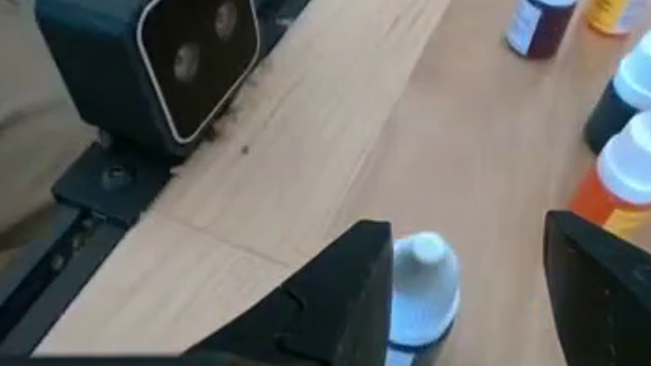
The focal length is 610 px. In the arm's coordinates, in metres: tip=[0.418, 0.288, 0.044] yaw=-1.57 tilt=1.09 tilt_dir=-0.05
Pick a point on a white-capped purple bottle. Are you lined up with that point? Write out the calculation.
White-capped purple bottle: at (422, 299)
Spot straight below the gripper: (439, 334)
Offset right in the image ~ -0.008 m
Offset up in the image ~ -0.008 m (measured parallel to the ground, though from here the point appears above the landing spot)
Image right, in the arm's axes = (cos(yaw), sin(yaw)) = (cos(-1.57), sin(-1.57)) = (0.001, -1.000)
Image up, in the arm's axes = (-sin(yaw), cos(yaw)) = (1.000, 0.001)
Move = offset right * image right + offset up * image up = -0.008 * (0.001, -1.000) + (-0.008) * (1.000, 0.001) = (-0.008, 0.008) m
Target = tip + move = (0.418, 0.288) + (-0.008, 0.008) = (0.410, 0.296) m
Length of the move = sqrt((-0.008)**2 + 0.008**2) = 0.011 m
Lined up (within 0.02 m)? 0.011 < 0.02, so yes
